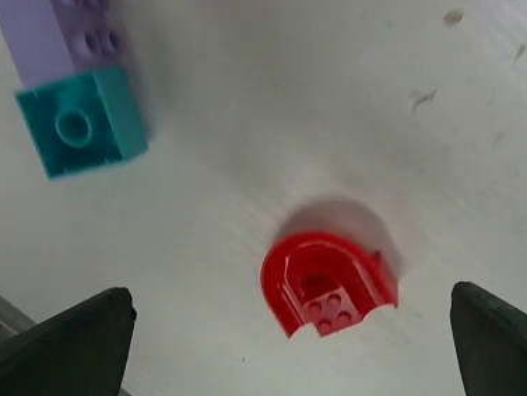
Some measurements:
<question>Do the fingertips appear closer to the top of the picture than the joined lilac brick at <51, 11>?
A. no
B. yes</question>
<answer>A</answer>
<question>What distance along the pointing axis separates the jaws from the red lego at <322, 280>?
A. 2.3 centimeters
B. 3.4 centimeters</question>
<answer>B</answer>
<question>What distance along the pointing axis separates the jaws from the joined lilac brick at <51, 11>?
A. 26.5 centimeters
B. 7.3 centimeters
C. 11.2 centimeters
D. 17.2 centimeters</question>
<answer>B</answer>
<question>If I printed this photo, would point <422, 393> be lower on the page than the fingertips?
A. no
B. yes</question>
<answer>B</answer>
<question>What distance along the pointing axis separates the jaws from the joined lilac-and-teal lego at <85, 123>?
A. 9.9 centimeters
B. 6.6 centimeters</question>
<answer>B</answer>
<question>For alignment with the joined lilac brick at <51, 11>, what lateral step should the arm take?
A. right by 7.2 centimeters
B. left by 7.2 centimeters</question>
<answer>B</answer>
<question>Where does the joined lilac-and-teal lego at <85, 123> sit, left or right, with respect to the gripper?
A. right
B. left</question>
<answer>B</answer>
